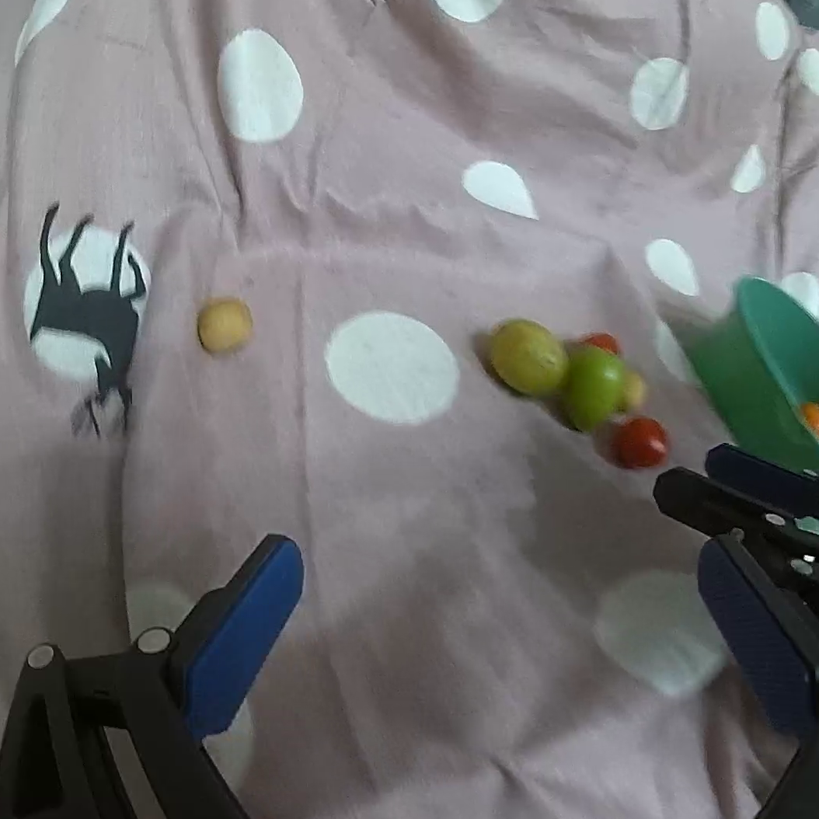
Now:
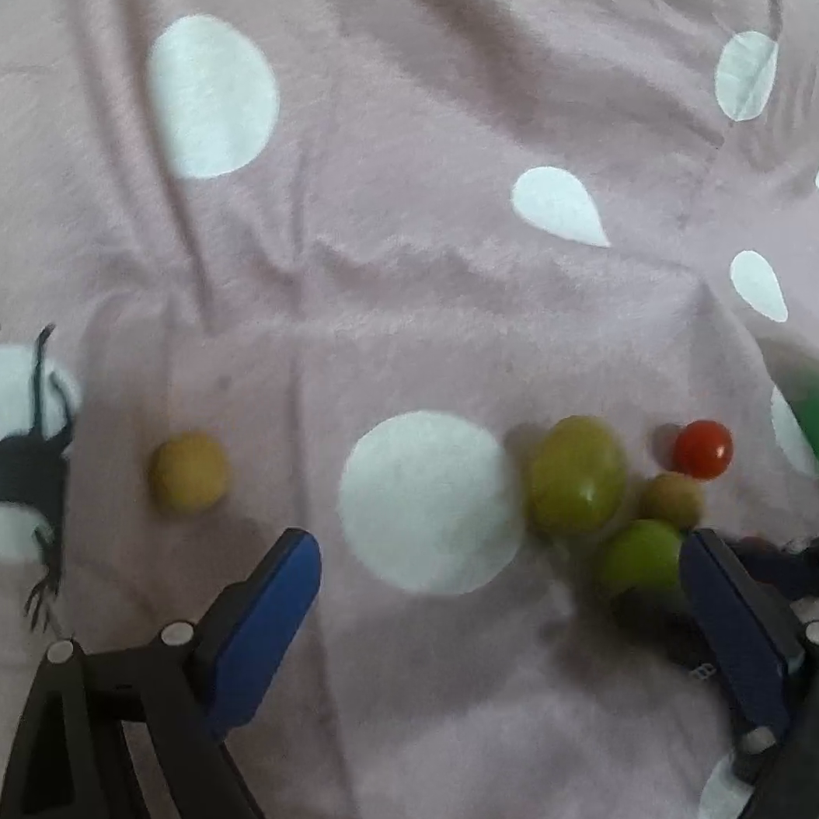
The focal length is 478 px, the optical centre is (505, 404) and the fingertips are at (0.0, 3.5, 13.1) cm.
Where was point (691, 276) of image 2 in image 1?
[599, 243]
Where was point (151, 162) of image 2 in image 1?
[214, 123]
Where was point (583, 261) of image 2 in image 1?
[514, 227]
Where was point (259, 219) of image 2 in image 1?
[286, 173]
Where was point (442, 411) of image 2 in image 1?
[401, 314]
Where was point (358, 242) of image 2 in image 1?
[352, 196]
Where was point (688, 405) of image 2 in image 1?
[589, 332]
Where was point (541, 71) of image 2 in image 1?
[489, 89]
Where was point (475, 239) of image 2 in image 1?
[433, 203]
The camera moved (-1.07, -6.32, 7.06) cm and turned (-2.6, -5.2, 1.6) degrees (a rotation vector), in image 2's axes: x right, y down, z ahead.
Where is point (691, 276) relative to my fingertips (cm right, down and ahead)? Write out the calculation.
Same point in image 1: (599, 243)
Lens distortion: large, but it mostly cancels out here
Without the rotation = (599, 243) rotated by (2.6, 5.2, -1.6) degrees = (642, 211)
Disparity in y = 211 - 276 = -65 px
Pixels from centre = 211 - 404 = -193 px
Depth = (focal length * move down - pixels from centre * move ahead) / disparity = (478 * (-6.32) - (-193) * 7.06) / (-65) = (-3020.96 - (-1362.58)) / (-65) = -1658.38 / (-65) = 25.5 cm
Right of the camera: about 10.7 cm
Down from the camera: about -7.4 cm
Offset = (right, down, depth) - fingertips = (10.7, -7.4, 25.5) - (0.0, 3.5, 13.1) = (10.7, -10.9, 12.4) cm
Would closing now pinch that exact spot? no
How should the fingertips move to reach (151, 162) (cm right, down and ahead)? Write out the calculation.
Same point in image 1: (214, 123)
Lens distortion: large, but it mostly cancels out here
Without the rotation = (214, 123) rotated by (2.6, 5.2, -1.6) degrees = (256, 116)
Disparity in x = 256 - 151 = 105 px
Pixels from centre = 256 - 505 = -249 px
Depth = (focal length * move right - pixels from centre * move ahead) / disparity = (478 * (-1.07) - (-249) * 7.06) / 105 = (-511.46 - (-1757.94)) / 105 = 1246.48 / 105 = 11.9 cm
Right of the camera: about -12.7 cm
Down from the camera: about -8.7 cm
Offset = (right, down, depth) - fingertips = (-12.7, -8.7, 11.9) - (0.0, 3.5, 13.1) = (-12.7, -12.2, -1.2) cm
Would closing now pinch that exact spot? no
